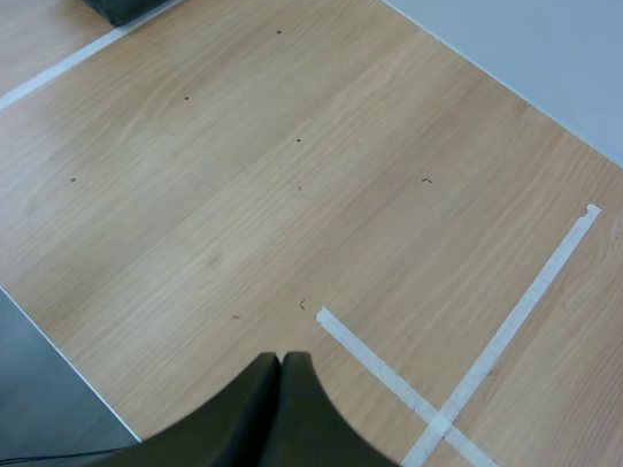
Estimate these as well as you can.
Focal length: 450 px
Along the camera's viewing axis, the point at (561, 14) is 15.8in out.
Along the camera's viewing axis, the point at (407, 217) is 14.7in out.
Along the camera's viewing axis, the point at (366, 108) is 16.5in out.
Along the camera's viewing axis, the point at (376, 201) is 14.9in out.
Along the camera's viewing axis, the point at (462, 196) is 15.2in out.
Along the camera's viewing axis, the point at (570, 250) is 14.5in out.
